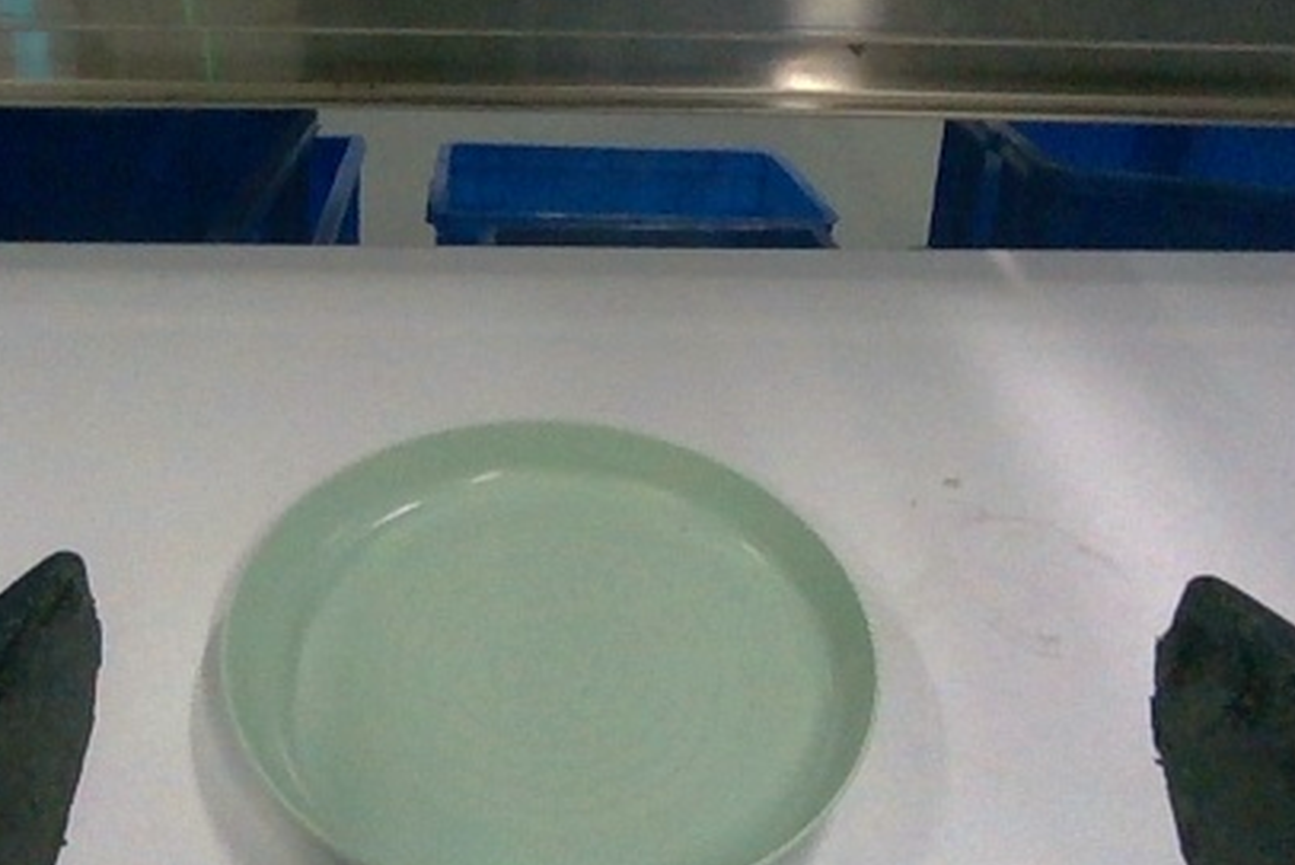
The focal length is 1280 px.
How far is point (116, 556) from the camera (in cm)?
41.4
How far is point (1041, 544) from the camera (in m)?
0.428
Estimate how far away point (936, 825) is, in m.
0.330
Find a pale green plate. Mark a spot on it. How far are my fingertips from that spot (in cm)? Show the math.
Where the fingertips would meet: at (624, 601), depth ≈ 10.1 cm
Pale green plate: at (556, 652), depth ≈ 37.7 cm
Ahead = object depth − fingertip depth = 37.7 − 10.1 = 27.6 cm
Right of the fingertips ≈ 0.4 cm
Down from the fingertips ≈ 7.8 cm
Distance = √(ahead² + right² + down²) = √(27.6² + 0.4² + 7.8²) = 28.7 cm
